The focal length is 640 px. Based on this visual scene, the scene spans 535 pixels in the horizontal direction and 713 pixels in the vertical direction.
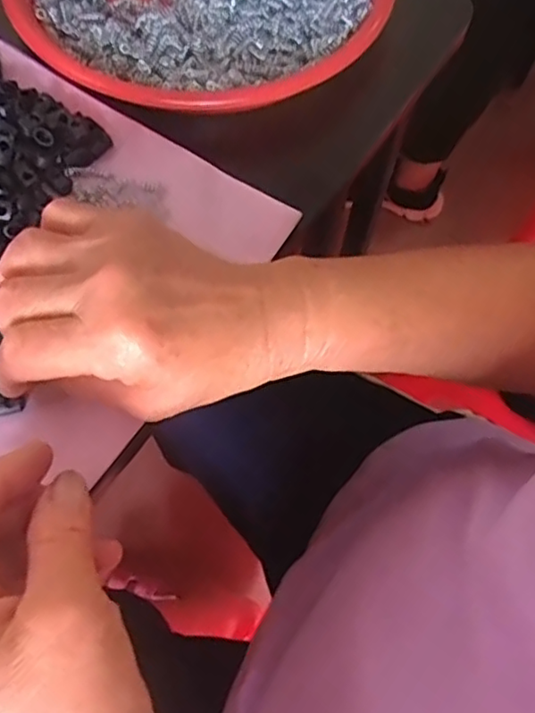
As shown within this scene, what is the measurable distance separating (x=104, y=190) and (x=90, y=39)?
103mm

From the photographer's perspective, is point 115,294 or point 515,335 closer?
point 115,294

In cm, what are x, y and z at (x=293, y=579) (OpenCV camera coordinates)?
(1.6, 13.9, 39.9)

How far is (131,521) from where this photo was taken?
959 millimetres

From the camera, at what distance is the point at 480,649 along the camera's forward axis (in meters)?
0.219

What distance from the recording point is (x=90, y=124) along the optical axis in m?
0.355

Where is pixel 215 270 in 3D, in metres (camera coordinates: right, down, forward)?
(-0.023, -0.038, 0.277)

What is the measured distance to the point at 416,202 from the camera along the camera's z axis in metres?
1.227

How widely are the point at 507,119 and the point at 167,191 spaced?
4.515ft

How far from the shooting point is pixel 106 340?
0.765 feet

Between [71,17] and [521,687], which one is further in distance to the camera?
[71,17]

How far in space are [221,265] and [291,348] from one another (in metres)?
0.048

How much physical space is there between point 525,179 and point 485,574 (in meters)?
1.628

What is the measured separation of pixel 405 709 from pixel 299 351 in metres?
0.144

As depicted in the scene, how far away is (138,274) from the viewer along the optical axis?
24.3cm

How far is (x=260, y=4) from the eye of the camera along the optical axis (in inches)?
15.45

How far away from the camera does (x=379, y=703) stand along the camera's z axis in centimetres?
24.6

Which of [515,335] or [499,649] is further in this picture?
[515,335]

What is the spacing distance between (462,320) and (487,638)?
0.481 ft

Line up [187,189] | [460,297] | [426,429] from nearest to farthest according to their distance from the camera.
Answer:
[460,297] < [187,189] < [426,429]

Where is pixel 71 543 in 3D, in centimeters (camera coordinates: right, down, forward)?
(-6.8, 6.5, 22.0)

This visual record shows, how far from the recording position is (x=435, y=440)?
0.452 meters

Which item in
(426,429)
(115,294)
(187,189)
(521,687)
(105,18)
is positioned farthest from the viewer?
(426,429)
